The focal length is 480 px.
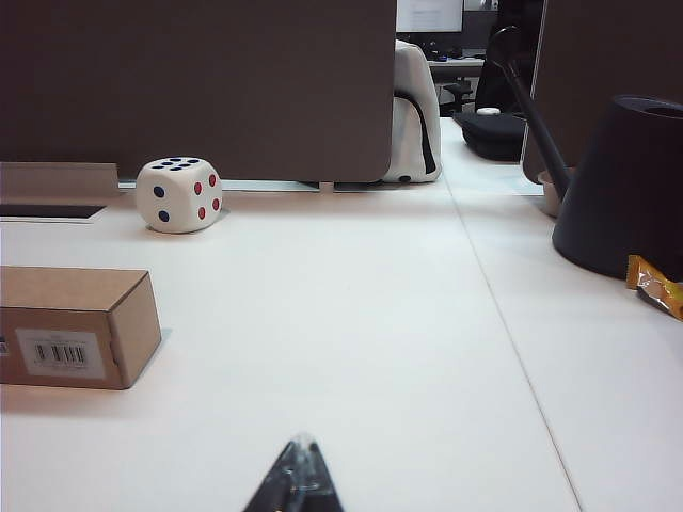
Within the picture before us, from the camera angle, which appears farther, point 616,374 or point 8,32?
point 8,32

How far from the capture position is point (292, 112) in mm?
720

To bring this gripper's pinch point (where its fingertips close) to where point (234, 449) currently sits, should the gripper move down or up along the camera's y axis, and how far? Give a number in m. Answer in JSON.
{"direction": "down", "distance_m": 0.087}

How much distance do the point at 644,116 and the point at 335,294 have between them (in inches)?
13.81

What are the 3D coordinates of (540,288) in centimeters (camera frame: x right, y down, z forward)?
(19.8, 3.5, 50.0)

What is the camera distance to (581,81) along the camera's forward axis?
0.683 m

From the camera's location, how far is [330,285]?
0.504m

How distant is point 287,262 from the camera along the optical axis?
55.4 centimetres

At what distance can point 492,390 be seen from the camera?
35.9 centimetres

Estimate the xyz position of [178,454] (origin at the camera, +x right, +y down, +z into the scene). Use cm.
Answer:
(-10.6, 12.6, 30.5)

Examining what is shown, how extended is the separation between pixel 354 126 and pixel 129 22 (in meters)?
0.340

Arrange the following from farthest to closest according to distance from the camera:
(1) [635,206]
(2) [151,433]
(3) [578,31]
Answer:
1. (3) [578,31]
2. (1) [635,206]
3. (2) [151,433]

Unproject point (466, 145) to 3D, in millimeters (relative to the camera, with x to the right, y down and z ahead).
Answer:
(268, -245, 1092)

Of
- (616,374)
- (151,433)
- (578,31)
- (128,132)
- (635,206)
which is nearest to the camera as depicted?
(151,433)

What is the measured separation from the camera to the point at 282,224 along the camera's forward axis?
66.0cm

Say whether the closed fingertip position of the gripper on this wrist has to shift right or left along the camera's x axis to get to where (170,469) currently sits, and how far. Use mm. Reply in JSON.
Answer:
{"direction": "left", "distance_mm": 98}

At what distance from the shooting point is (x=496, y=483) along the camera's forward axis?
28.7 centimetres

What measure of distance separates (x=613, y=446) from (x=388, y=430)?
0.470ft

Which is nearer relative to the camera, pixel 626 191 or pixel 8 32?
pixel 626 191

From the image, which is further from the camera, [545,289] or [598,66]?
[598,66]

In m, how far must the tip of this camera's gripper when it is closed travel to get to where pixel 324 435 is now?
0.238

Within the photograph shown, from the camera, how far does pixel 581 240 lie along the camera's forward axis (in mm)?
545

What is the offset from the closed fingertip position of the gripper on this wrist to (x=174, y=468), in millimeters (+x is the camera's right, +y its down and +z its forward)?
(-96, 93, 200)

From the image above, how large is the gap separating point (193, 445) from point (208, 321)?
0.480ft

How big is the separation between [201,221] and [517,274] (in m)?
0.395

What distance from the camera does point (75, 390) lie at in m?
0.359

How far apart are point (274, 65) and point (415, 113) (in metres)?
0.236
